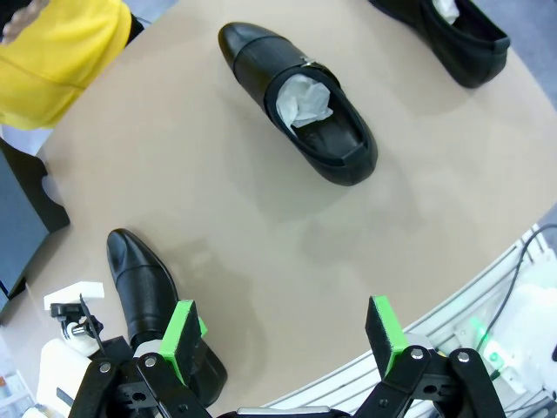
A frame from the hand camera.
- Given point x=362, y=300 and point x=63, y=80, return the one farther from the camera.
[A] point x=362, y=300
[B] point x=63, y=80
- B
- Given point x=405, y=367 and point x=253, y=238, return the one farther from the camera.
[A] point x=405, y=367
[B] point x=253, y=238
- B
- I'd like the distance from the camera to point x=145, y=188.
[A] 17.1 inches
[B] 11.9 inches
- A
- What's the camera depth reading for point x=498, y=300?
[A] 1.8 inches
[B] 17.3 inches
[C] 3.8 inches
[D] 8.1 inches
- B
- Report the point-to-point distance between point x=81, y=226 and point x=145, y=188.
[A] 3.6 inches
[B] 6.1 inches
- B
- Tell me if point x=81, y=226 is beyond 10 inches from the camera.
[A] No
[B] Yes
- B
- What's the 3D distance point x=63, y=80 to point x=498, y=300?
[A] 52.4 inches
[B] 23.0 inches
[C] 34.7 inches
[D] 15.3 inches
- C
